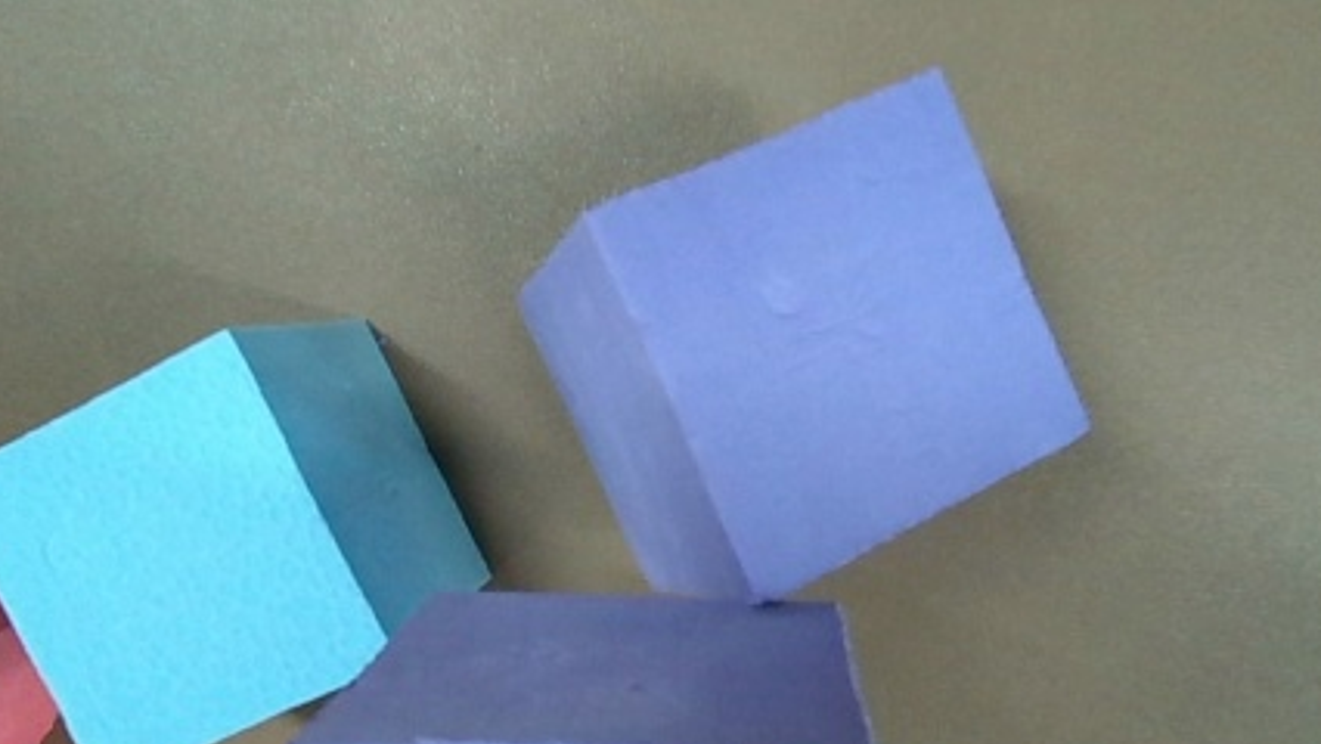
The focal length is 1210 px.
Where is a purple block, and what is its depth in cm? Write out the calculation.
Pixel: (801, 351)
Edge pixels: (719, 163), (884, 538)
Size in pixels = sqrt((884 - 719)^2 + (538 - 163)^2) = 410 px
Actual size: about 5.7 cm
Depth = focal length * actual size / size in pixels = 1210 * 5.7 / 410 = 16.8 cm
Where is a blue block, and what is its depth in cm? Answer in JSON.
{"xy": [200, 547], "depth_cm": 19.4}
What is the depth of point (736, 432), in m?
0.166
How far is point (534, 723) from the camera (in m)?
0.123
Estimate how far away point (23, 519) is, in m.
0.196
